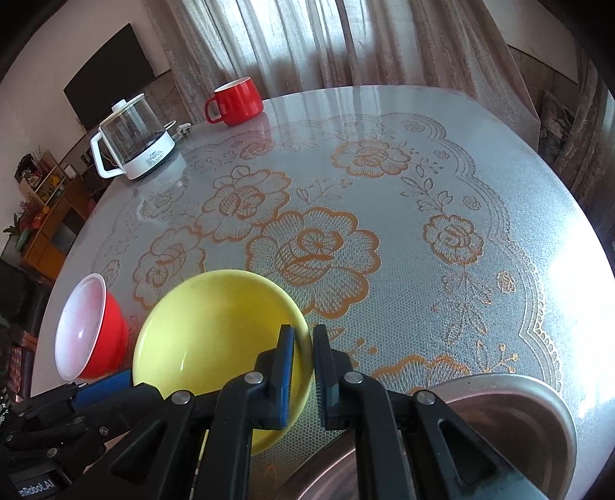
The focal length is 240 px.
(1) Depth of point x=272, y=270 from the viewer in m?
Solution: 0.194 meters, roughly.
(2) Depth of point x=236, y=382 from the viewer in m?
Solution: 0.073 meters, roughly.
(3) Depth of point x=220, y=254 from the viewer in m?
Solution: 0.217 meters, roughly.
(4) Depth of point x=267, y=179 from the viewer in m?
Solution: 0.266 meters, roughly.
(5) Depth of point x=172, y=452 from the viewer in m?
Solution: 0.041 meters, roughly.
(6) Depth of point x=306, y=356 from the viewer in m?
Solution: 0.112 meters, roughly.
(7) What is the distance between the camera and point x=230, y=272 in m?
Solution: It's roughly 0.148 meters from the lens.
